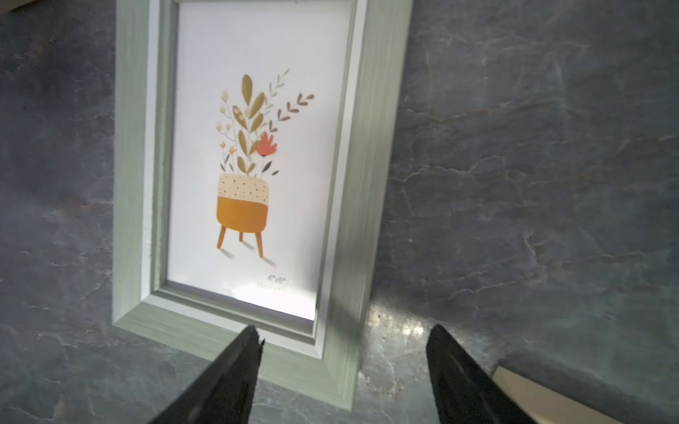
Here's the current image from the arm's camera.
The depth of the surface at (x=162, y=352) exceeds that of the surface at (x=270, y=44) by 4.0 centimetres.
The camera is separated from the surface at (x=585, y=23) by 9.4 centimetres.
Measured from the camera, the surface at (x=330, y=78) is 11.6 centimetres away.
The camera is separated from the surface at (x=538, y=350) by 11.0 centimetres.
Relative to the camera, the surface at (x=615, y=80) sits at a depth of 9.4 centimetres.
